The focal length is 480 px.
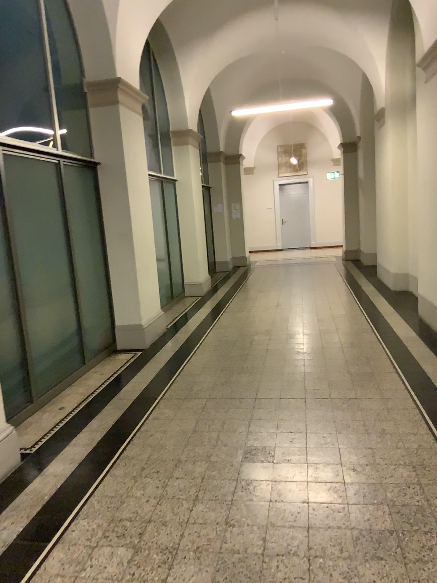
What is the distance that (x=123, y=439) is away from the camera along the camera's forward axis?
3375mm

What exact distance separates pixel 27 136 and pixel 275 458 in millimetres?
3183

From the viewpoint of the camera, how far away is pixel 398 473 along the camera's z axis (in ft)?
8.83

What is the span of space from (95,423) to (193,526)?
5.03 feet

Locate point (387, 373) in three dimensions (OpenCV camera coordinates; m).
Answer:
(1.49, 0.78, 4.25)

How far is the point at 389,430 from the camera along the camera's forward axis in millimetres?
3197

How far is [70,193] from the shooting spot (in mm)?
4812

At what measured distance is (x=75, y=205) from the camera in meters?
4.91

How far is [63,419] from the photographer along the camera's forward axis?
3.81 m

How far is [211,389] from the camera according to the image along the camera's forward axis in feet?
14.0

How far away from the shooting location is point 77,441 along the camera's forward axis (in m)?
3.41

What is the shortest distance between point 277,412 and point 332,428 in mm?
481

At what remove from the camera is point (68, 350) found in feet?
15.4

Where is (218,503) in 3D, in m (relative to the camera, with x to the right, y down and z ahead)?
(0.01, 1.16, 2.57)

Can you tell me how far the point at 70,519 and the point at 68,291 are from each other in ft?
8.54

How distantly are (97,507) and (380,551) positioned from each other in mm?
1438

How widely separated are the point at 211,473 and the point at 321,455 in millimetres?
677

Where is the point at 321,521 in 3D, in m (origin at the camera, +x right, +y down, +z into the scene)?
(0.50, 1.15, 2.36)
